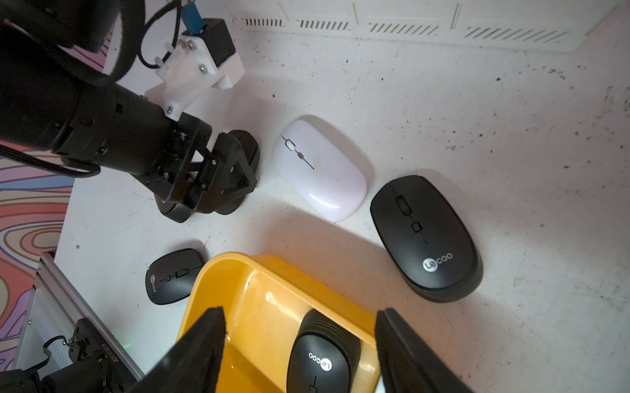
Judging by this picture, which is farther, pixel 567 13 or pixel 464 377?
pixel 464 377

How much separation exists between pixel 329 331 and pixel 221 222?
178 mm

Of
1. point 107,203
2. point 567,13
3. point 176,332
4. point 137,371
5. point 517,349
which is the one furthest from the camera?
point 107,203

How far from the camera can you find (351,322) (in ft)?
0.509

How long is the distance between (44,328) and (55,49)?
1.879 ft

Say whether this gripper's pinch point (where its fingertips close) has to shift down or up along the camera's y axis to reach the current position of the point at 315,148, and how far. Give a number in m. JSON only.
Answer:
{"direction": "up", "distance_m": 0.096}

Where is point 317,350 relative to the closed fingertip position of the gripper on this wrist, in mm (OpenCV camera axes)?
(9, 74, 95)

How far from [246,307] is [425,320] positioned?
0.187 metres

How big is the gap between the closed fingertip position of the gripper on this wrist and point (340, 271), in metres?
0.133

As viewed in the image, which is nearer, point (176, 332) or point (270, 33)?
point (270, 33)

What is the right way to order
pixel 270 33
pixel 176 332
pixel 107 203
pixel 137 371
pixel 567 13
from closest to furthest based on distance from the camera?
1. pixel 567 13
2. pixel 270 33
3. pixel 176 332
4. pixel 137 371
5. pixel 107 203

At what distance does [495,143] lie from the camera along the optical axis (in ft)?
0.594

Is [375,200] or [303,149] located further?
[303,149]

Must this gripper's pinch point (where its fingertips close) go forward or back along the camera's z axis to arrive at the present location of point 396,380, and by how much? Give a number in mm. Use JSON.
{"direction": "back", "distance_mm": 28}

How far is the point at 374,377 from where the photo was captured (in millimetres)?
200

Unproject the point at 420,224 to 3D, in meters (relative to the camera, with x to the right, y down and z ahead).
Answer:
(0.091, 0.021, 0.174)

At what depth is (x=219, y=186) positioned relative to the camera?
7.92 inches

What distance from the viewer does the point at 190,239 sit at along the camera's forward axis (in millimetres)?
303

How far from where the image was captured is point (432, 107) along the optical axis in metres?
0.201

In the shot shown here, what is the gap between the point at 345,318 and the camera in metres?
0.157

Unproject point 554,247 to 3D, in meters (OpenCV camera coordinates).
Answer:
(0.184, 0.035, 0.163)

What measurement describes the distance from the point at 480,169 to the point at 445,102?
0.207 feet

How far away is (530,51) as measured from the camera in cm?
17.6

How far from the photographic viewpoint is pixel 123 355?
0.338 meters

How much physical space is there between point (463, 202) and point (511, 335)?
0.099m

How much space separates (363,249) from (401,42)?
0.629 ft

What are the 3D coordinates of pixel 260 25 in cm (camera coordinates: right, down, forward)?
(-5.5, -19.3, 26.6)
